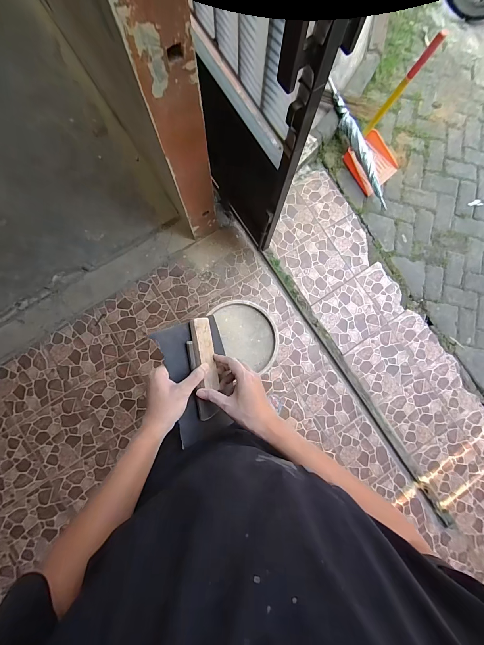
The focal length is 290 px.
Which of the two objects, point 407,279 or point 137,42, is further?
point 407,279

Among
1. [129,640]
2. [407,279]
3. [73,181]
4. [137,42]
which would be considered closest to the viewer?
[129,640]

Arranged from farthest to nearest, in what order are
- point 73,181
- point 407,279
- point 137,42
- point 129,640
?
point 407,279 > point 73,181 > point 137,42 > point 129,640

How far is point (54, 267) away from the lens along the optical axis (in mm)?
1381

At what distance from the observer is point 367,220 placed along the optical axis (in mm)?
1653

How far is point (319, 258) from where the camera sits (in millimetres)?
1529

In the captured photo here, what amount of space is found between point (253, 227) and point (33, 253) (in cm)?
106.0

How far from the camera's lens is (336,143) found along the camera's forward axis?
1.62 metres

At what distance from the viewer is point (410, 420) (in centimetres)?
146.2

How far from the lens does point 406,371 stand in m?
1.50

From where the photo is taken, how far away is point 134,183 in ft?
4.80

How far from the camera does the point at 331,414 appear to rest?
56.75 inches

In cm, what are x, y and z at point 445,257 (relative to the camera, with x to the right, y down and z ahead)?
(117.4, -37.6, 166.7)

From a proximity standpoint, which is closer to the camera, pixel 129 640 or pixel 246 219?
pixel 129 640

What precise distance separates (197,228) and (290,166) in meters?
0.68

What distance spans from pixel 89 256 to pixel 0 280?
41.1cm

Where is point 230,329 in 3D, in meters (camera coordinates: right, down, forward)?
(-0.042, 0.027, 1.080)

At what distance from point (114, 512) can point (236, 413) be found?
8.34 inches

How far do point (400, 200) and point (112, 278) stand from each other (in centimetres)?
165.4

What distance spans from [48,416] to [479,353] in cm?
225.4

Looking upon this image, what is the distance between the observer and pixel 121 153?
1.46m

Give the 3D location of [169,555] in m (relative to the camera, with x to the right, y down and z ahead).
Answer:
(-0.057, 0.181, 0.225)

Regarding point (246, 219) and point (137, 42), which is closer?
point (137, 42)
